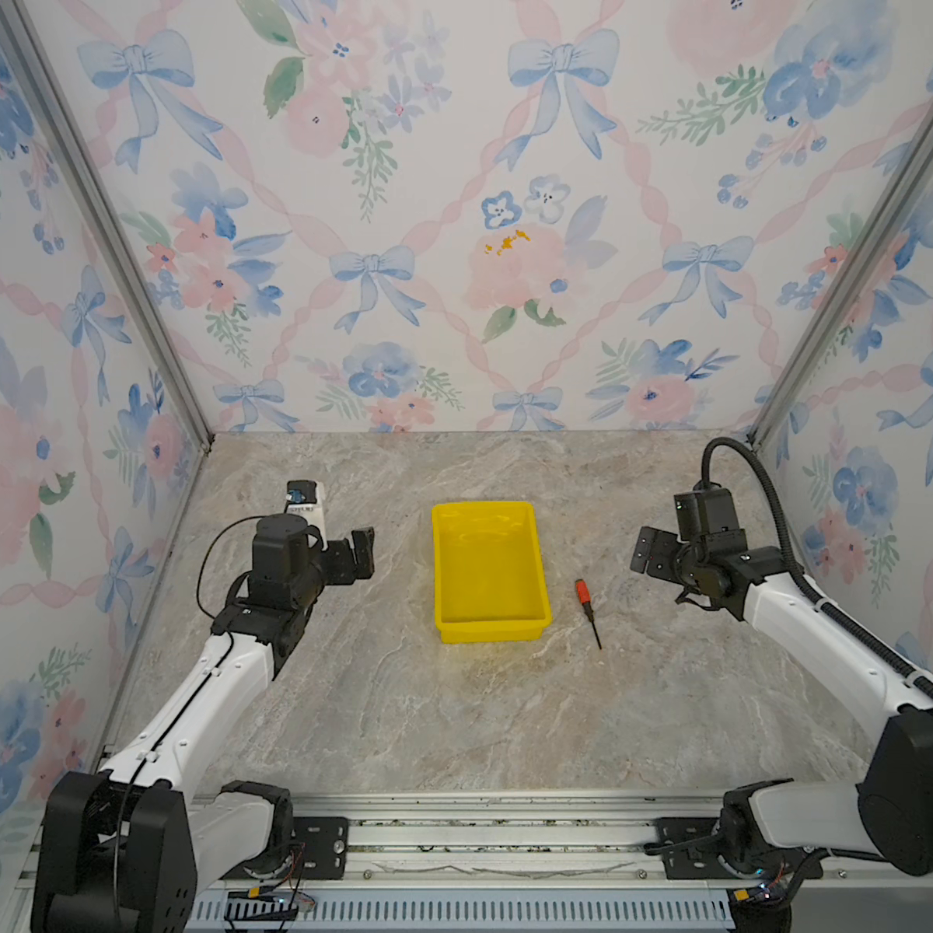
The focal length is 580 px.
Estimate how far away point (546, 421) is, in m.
1.238
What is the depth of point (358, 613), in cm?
97.4
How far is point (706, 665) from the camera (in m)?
0.917
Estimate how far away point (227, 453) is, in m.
1.203
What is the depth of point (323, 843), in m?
0.758
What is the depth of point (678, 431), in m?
1.244
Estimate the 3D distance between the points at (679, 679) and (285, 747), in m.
0.604
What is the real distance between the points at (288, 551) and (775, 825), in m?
0.611
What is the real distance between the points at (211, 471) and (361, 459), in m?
0.304
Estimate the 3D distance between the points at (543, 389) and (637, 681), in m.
0.579
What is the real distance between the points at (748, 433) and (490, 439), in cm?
56.0
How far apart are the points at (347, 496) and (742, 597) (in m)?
0.736
